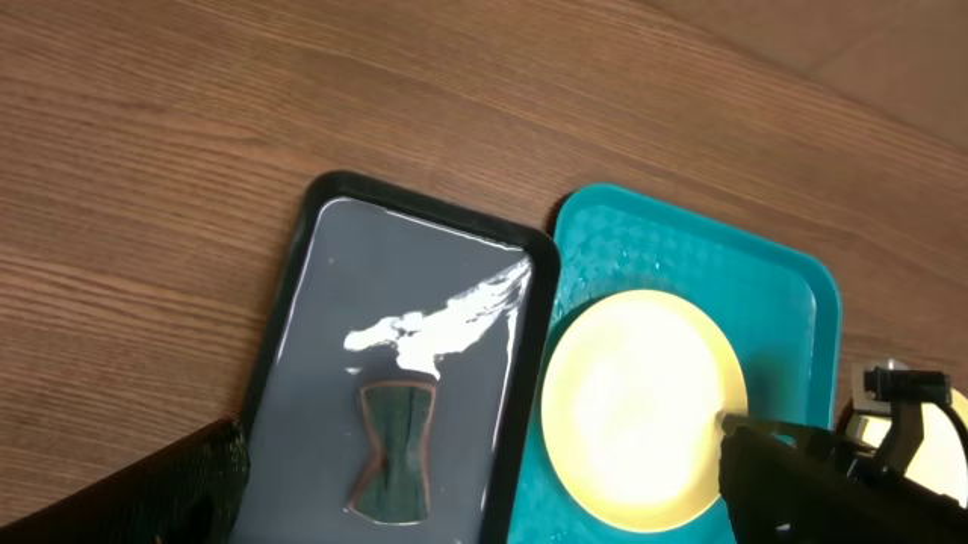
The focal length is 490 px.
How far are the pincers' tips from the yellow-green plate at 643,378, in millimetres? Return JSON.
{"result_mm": 345}
